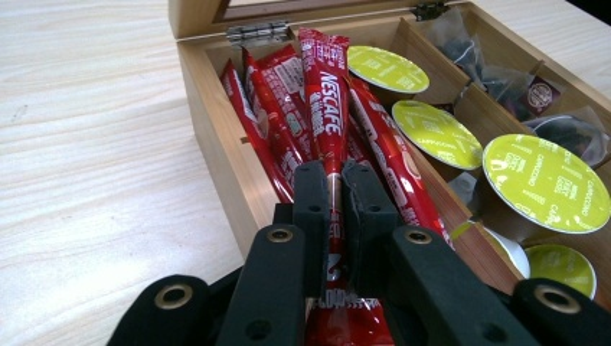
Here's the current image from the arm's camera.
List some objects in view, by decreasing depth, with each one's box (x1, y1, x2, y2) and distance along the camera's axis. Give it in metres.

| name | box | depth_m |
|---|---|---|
| clear plastic packet | [425, 7, 484, 86] | 0.209 |
| clear plastic packet | [481, 65, 565, 121] | 0.199 |
| clear plastic packet | [523, 107, 611, 167] | 0.172 |
| wooden box | [169, 0, 611, 310] | 0.159 |
| coffee capsule | [525, 244, 597, 298] | 0.148 |
| coffee capsule | [392, 99, 483, 180] | 0.148 |
| coffee capsule | [474, 134, 610, 242] | 0.132 |

